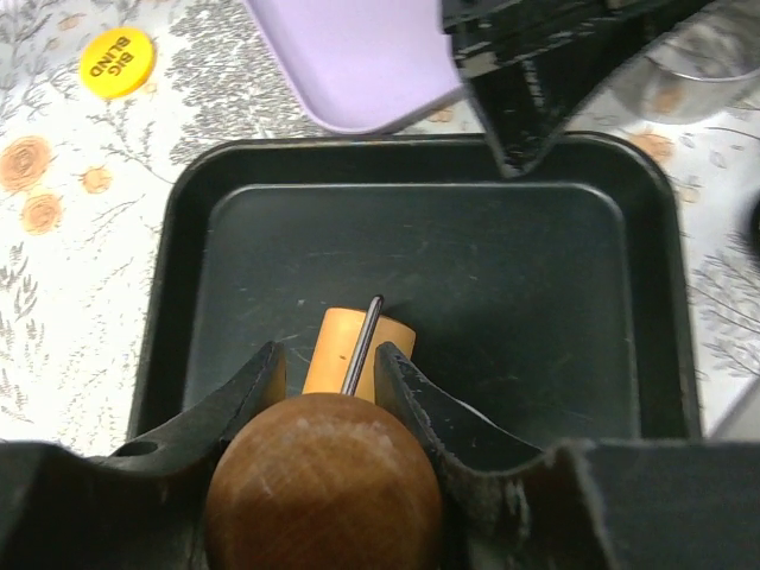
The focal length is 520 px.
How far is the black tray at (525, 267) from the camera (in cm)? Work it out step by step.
Real span ≈ 24.0 cm
Edge pixels: (152, 298), (684, 287)
Apparent span = √((684 - 152)² + (298 - 287)²) = 532 px
Distance from the camera = focal length · real span / apparent span = 520 · 24.0 / 532 = 23.5 cm
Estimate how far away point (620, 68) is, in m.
0.188
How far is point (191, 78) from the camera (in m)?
0.315
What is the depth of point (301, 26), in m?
0.308
